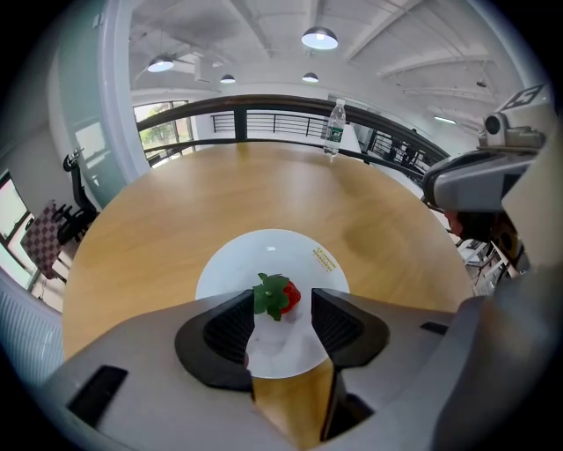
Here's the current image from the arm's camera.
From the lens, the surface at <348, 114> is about 48.1 cm away.
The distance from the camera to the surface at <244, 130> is 61.3 cm.
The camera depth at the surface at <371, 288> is 12.8 cm.
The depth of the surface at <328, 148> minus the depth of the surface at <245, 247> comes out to 32.7 cm.
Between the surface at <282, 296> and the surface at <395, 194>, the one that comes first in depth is the surface at <282, 296>.
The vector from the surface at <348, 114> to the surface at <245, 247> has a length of 73.7 cm.
